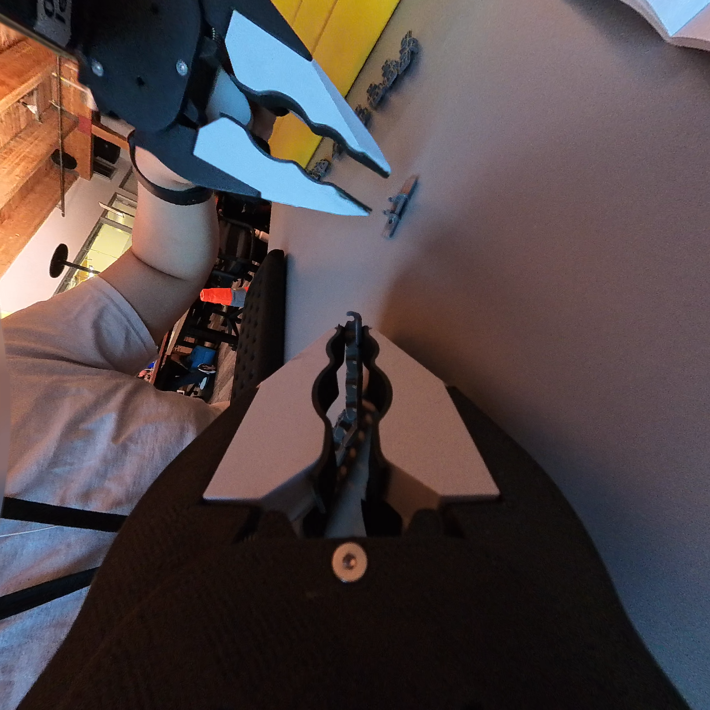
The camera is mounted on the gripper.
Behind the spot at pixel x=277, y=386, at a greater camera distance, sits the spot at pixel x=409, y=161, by 10.3 centimetres.
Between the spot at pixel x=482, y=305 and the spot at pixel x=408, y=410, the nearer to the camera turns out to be the spot at pixel x=408, y=410.
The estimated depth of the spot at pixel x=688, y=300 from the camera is 7.5 centimetres.
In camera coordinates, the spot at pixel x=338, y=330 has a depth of 12.7 centimetres.
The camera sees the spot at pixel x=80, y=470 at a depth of 27.8 centimetres.
